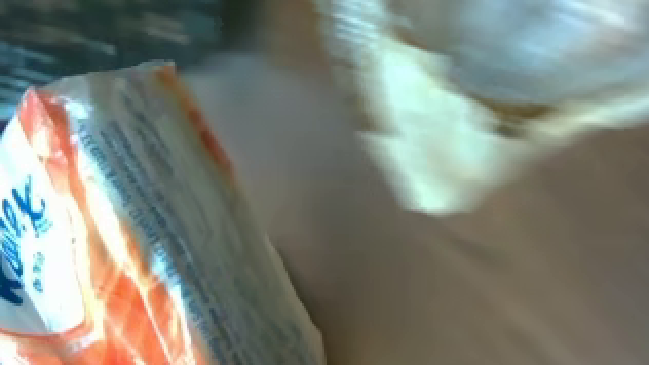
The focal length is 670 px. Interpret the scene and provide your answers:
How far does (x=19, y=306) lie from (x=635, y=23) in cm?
14.8

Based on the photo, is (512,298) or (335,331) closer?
(512,298)

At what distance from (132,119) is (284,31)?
39.1cm

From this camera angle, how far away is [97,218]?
0.088 m

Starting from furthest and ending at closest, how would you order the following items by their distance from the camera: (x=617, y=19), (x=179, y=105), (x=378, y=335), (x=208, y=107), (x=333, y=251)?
(x=208, y=107)
(x=333, y=251)
(x=378, y=335)
(x=617, y=19)
(x=179, y=105)

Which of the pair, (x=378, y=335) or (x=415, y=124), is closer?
(x=415, y=124)

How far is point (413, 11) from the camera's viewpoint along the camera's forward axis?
21.8cm

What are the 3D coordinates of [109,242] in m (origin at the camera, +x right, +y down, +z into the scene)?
(-0.029, 0.008, 0.088)

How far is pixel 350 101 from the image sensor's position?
1.238 ft

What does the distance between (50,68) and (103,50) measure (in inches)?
1.50

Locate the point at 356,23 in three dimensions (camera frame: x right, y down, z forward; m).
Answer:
(0.011, -0.058, 0.251)

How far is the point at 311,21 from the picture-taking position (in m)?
0.426

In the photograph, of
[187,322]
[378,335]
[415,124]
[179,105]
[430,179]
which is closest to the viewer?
[187,322]

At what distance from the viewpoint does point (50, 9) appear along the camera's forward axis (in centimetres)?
42.9

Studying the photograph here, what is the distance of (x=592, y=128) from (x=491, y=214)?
6.3 cm

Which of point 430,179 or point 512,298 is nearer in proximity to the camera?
point 512,298

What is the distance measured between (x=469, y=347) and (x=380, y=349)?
9.0cm

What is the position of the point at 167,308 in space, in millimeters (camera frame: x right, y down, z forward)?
(-20, 16, 84)

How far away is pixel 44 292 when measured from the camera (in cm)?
9.7

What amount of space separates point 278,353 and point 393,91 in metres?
0.160

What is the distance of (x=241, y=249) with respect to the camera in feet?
0.321

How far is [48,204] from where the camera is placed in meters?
0.093

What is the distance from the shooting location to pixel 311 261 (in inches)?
18.19
